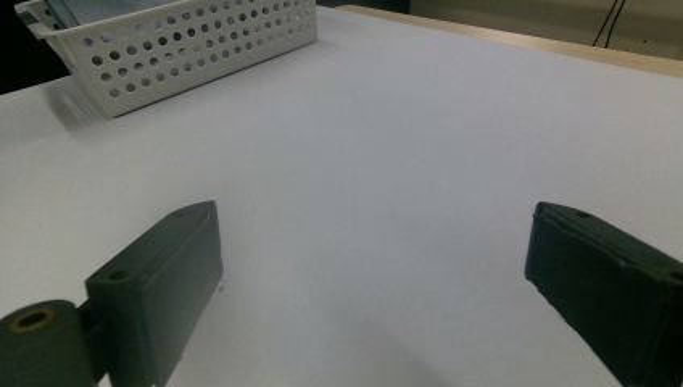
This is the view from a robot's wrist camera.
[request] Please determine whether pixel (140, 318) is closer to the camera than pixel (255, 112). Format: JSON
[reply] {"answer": true}
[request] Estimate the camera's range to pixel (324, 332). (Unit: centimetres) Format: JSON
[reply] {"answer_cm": 15.9}
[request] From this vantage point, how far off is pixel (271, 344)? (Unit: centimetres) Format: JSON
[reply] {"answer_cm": 15.8}
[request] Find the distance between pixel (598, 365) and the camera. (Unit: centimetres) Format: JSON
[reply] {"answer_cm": 13.9}
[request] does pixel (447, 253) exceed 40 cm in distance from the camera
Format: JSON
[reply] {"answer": false}
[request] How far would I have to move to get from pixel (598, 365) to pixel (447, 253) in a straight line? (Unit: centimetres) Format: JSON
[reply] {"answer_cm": 7.6}
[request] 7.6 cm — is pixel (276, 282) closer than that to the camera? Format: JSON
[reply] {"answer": false}
